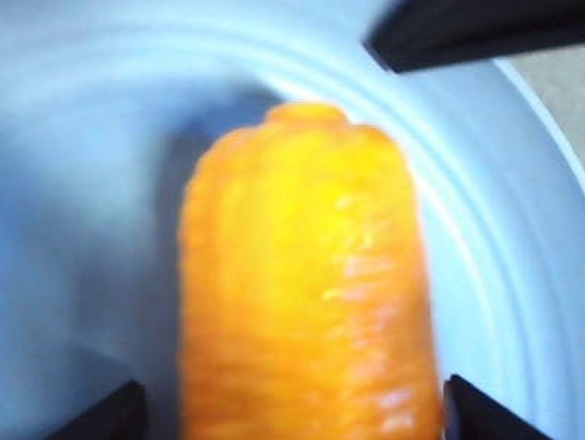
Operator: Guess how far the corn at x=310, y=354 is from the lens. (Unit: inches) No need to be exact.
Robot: 4 inches
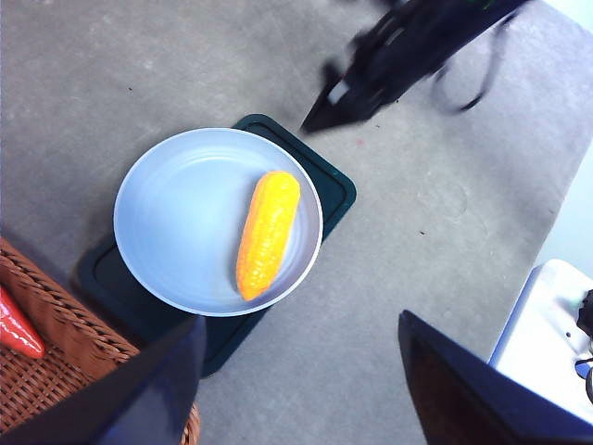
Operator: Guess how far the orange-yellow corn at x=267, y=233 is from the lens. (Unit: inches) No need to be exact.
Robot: 16 inches
